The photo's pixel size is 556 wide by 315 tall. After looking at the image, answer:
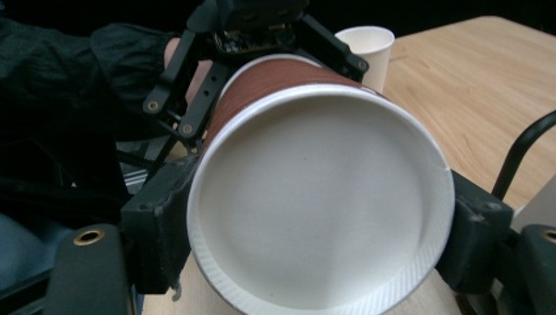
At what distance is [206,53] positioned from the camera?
0.571ft

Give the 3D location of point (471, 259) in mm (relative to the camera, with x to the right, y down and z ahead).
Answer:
(47, 25, 69)

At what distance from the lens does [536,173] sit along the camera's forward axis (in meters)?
0.26

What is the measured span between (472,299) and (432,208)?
170mm

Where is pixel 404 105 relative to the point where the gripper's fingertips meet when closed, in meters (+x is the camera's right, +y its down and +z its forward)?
(0.158, -0.074, 0.259)

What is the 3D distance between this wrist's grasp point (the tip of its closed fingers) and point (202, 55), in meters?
0.11

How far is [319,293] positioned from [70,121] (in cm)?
35.3

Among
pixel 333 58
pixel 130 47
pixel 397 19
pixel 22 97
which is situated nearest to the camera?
pixel 333 58

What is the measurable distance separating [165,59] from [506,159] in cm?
26.3

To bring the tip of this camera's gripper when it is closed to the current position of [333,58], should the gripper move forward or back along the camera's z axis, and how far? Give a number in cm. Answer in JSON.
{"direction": "forward", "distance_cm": 5.7}

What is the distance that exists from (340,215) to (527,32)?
583 millimetres

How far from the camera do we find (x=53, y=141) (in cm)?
35.5

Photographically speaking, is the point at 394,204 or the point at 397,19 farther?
the point at 397,19

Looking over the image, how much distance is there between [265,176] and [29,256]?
0.28m

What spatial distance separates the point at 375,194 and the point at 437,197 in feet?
0.05

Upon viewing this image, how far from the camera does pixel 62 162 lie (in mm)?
383

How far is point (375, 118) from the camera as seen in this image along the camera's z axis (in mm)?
63

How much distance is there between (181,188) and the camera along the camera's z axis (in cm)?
7.6

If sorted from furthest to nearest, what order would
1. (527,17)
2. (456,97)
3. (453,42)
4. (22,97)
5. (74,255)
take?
(527,17)
(453,42)
(456,97)
(22,97)
(74,255)

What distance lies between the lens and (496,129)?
313 millimetres

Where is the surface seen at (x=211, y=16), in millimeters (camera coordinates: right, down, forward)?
(-38, -82, 166)

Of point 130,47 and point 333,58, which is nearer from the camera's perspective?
point 333,58

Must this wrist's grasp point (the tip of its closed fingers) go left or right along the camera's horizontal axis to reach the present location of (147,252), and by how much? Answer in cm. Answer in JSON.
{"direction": "left", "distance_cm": 4.0}

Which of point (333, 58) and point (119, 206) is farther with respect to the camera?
point (119, 206)

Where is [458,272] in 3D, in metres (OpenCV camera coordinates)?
(0.046, 0.029, 0.072)

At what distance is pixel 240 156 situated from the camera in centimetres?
6.7

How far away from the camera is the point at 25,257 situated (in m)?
0.24
